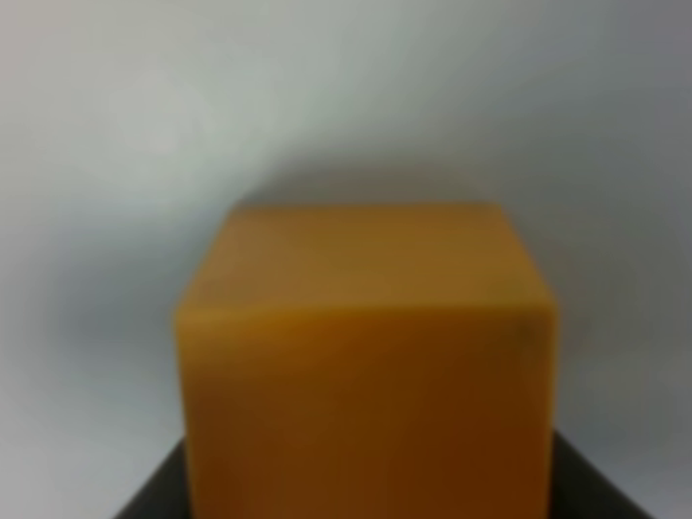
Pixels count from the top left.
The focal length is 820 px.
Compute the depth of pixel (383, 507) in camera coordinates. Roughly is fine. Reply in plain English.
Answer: The z-distance from the camera to pixel (383, 507) is 4 inches.
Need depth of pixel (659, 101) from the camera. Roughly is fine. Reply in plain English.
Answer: In camera coordinates, pixel (659, 101) has a depth of 4 inches.
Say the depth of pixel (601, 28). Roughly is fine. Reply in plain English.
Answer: Pixel (601, 28) appears at a camera distance of 4 inches.
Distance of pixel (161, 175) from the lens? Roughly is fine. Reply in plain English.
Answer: Judging by eye, pixel (161, 175) is 5 inches from the camera.
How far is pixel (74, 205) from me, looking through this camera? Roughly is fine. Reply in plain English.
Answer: The camera sees pixel (74, 205) at a depth of 5 inches.
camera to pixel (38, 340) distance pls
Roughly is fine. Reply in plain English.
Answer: The depth of pixel (38, 340) is 5 inches.
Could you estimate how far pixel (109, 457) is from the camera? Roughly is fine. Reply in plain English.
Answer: Looking through the camera, pixel (109, 457) is about 4 inches away.
